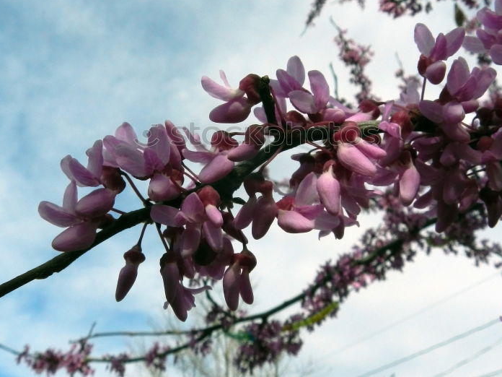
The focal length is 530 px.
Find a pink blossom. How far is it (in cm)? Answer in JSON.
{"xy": [78, 217], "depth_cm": 7.4}
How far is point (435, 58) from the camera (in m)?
0.09
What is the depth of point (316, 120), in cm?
8.1
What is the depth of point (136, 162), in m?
0.07
